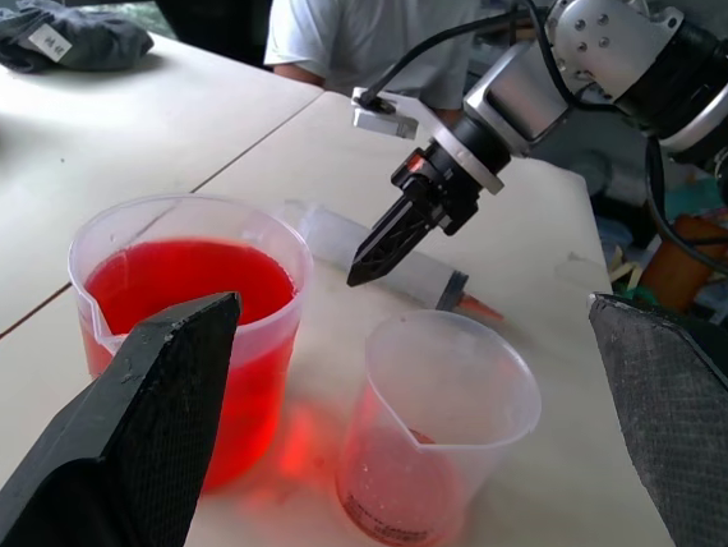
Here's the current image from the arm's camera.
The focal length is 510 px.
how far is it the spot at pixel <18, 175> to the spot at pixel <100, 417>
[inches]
16.2 in
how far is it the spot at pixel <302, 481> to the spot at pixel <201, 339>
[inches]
7.4 in
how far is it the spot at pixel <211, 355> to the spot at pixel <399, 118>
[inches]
11.1 in
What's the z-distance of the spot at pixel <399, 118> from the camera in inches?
13.3 in
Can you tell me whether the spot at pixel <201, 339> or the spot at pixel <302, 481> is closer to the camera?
the spot at pixel <201, 339>
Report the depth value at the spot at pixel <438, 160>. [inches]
12.7 in
